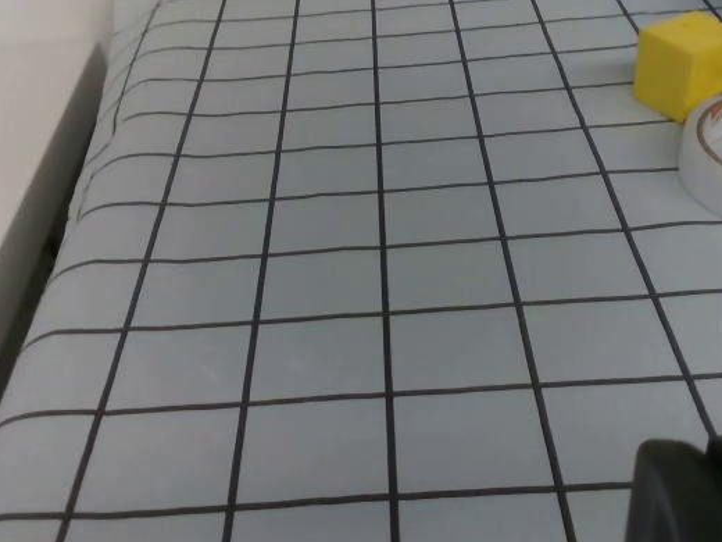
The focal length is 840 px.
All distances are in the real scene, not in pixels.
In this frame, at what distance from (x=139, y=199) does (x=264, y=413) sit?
158 mm

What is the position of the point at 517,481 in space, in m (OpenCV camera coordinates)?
(0.048, 0.065, 0.259)

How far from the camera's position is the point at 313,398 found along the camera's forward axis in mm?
293

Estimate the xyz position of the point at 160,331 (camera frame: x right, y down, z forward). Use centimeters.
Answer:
(-7.7, 2.3, 32.7)

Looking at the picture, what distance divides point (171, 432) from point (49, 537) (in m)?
0.05

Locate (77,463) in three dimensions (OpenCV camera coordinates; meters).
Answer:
(-0.093, 0.063, 0.279)

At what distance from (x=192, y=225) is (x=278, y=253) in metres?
0.05

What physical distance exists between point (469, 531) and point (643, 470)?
0.15 m

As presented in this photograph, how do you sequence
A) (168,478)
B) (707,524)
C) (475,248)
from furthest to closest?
(475,248)
(168,478)
(707,524)

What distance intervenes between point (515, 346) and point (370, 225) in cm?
9.7

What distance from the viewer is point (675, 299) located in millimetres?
316

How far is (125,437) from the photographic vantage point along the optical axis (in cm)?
28.6

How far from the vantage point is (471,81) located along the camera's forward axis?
471mm

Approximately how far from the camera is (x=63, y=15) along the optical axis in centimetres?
68.1

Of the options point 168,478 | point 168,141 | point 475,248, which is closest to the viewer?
point 168,478

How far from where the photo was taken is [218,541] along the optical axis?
251 millimetres

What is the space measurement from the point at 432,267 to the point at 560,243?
0.05m

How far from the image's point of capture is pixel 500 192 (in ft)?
1.25

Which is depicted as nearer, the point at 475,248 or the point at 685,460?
the point at 685,460

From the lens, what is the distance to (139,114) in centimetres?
47.1

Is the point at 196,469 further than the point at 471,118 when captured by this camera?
No

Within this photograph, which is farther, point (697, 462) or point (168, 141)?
point (168, 141)

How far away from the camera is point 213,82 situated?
1.630ft
